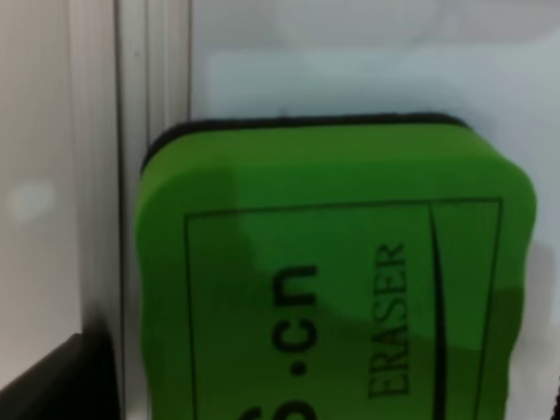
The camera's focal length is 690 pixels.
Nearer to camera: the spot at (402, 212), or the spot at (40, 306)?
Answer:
spot at (402, 212)
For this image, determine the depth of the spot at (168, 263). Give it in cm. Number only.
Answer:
9.1
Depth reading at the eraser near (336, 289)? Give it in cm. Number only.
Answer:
9.5
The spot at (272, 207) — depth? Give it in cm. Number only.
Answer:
8.9
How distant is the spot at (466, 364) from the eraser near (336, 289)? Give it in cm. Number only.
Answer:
2.5
